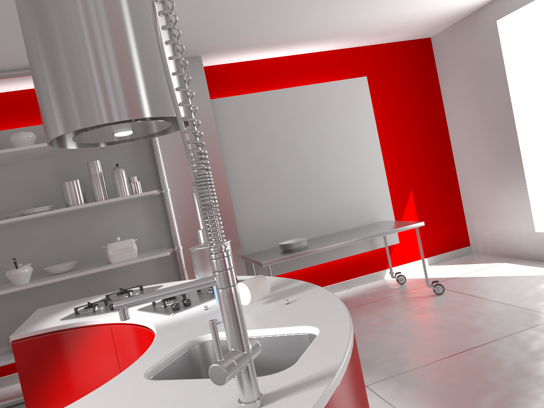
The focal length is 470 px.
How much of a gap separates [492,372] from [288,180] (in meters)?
2.59

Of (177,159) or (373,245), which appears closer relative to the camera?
(177,159)

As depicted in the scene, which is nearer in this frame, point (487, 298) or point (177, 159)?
point (487, 298)

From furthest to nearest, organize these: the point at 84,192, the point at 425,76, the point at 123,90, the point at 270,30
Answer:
the point at 425,76 > the point at 270,30 > the point at 84,192 > the point at 123,90

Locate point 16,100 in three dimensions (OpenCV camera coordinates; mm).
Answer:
(-2329, -948, 4299)

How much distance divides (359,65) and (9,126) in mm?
3609

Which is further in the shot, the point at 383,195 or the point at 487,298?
the point at 383,195

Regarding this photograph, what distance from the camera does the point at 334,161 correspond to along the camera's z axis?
4.84 meters

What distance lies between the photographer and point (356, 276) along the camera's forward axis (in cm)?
521

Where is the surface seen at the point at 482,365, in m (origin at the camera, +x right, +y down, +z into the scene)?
(1.23, 0.94, 2.76)

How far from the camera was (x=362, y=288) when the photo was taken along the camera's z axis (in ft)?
16.5

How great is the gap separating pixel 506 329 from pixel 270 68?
3308 millimetres

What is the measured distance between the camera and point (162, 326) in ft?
5.36

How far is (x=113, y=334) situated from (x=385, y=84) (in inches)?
172

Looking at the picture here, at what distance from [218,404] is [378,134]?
15.5 feet

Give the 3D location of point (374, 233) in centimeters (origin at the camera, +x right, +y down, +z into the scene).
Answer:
(90, 26, 414)

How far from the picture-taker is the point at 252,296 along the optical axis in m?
1.58

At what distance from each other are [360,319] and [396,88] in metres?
2.76

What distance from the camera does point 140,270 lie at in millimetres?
4283

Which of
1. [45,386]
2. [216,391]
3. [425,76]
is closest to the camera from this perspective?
[216,391]

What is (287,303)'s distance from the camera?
5.20 ft

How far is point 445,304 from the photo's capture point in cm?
397

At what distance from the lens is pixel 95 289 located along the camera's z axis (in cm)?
417
